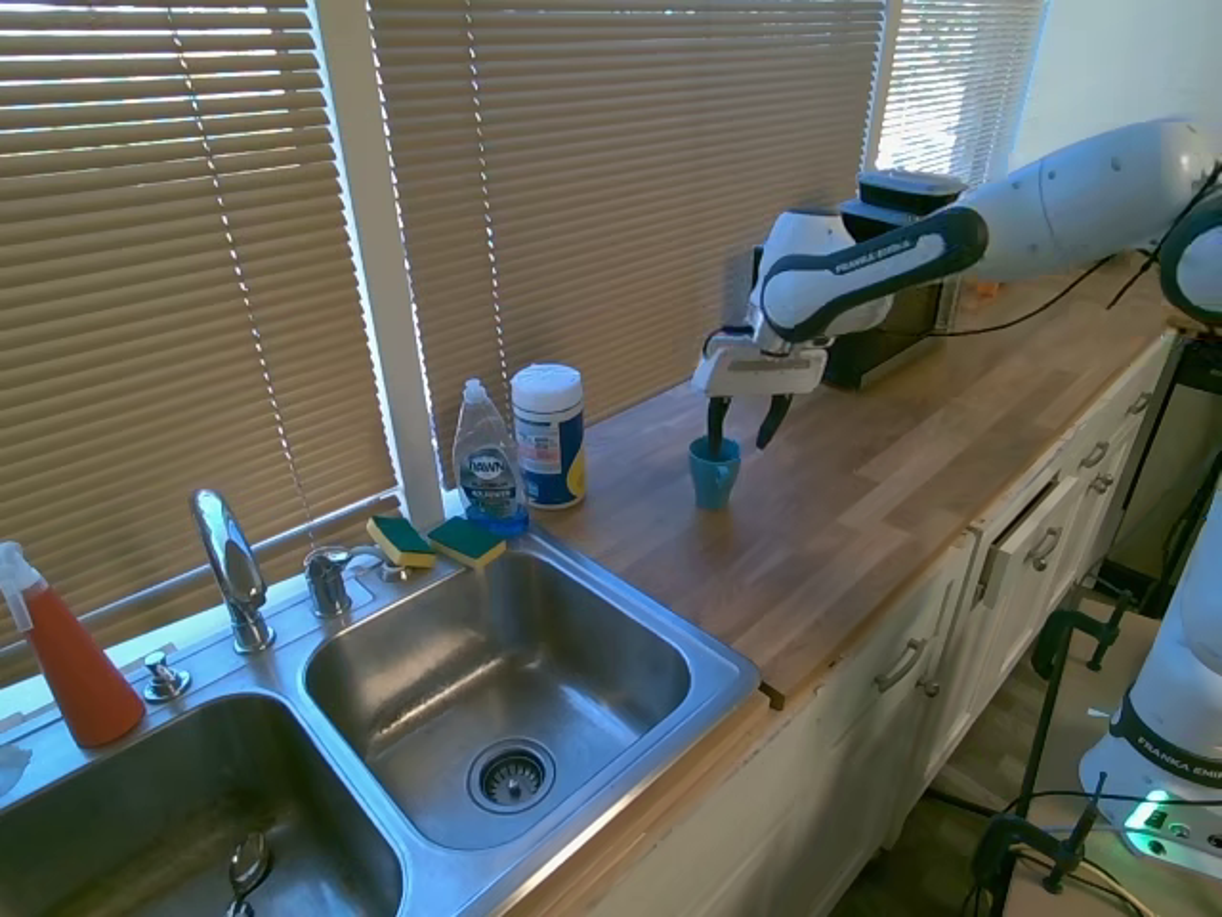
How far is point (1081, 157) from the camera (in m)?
0.685
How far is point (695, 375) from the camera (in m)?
1.040
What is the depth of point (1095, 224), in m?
0.684
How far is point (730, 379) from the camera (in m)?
1.034
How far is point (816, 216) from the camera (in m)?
0.931
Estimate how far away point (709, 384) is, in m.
1.024
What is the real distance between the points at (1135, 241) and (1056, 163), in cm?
9.9
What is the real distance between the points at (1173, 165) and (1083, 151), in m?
0.073
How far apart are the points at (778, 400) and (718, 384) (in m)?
0.124
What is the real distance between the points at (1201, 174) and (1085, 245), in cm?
9.5
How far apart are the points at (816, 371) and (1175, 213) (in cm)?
48.4
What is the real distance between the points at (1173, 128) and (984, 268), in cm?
17.5
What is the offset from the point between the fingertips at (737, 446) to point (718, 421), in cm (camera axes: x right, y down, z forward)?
-3.6, -3.4, -5.8
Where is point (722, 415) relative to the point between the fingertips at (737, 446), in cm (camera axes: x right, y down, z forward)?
-3.1, -4.2, -6.1
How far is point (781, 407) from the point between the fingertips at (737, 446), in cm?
8.4
